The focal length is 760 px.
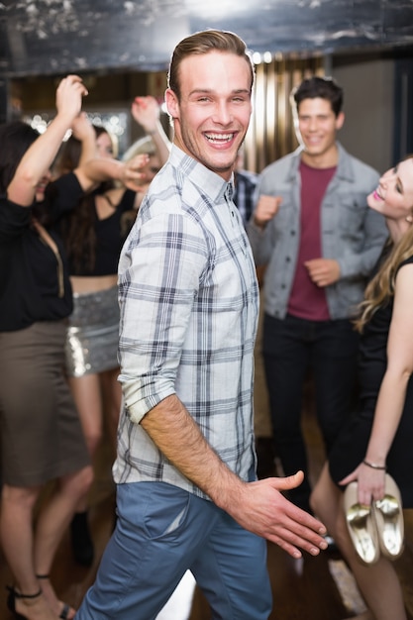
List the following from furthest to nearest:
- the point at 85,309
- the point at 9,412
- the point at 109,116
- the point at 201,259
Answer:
the point at 109,116
the point at 85,309
the point at 9,412
the point at 201,259

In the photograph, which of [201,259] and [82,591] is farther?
[82,591]

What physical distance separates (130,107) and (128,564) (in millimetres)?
5852

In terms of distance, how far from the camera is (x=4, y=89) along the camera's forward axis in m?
3.27

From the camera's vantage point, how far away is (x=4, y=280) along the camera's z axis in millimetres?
2182

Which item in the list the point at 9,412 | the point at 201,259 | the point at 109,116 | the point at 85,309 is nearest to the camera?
the point at 201,259

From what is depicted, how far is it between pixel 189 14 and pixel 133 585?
2.34m

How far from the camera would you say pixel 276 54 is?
121 inches

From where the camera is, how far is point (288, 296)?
9.53ft

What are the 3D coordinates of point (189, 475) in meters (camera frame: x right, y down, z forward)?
(-0.03, 0.29, 1.33)

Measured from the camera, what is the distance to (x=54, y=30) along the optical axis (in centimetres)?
312

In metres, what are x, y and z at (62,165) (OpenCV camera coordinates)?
(-0.57, -0.57, 3.02)

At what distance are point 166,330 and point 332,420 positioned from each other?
5.60 feet

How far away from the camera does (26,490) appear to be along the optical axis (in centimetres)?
225

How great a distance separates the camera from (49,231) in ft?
7.89

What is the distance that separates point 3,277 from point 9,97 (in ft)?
4.75

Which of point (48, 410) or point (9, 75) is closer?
point (48, 410)

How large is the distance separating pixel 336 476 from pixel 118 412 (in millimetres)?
1131

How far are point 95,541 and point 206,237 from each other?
1.83m

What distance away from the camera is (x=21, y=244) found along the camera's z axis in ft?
7.25

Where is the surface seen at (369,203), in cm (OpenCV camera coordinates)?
(48, -31, 220)

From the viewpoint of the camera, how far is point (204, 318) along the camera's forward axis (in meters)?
1.38
